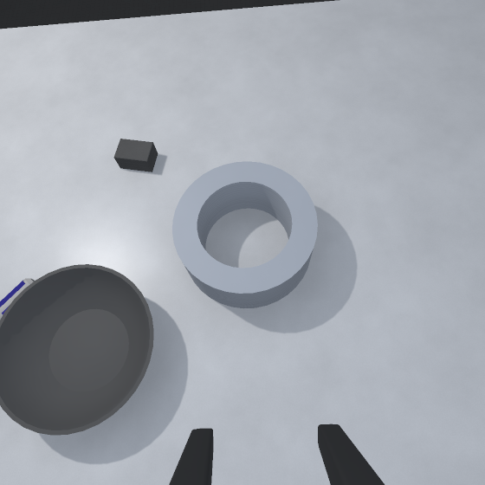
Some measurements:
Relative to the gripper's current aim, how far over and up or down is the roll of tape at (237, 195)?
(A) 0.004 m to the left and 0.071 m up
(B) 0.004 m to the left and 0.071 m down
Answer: (A)
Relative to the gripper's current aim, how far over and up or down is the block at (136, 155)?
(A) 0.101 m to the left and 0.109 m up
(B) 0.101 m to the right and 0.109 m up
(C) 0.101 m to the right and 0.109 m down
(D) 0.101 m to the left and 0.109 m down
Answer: (A)
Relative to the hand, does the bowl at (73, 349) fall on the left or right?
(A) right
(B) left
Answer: (B)
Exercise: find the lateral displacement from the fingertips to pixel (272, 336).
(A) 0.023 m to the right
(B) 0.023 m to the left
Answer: (A)
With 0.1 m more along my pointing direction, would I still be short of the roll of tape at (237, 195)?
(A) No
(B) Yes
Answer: (B)
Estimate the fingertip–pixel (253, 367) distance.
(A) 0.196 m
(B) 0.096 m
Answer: (A)
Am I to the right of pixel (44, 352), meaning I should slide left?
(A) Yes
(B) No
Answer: (A)
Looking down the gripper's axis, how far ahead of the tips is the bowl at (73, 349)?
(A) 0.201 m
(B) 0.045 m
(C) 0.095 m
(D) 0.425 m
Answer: (A)
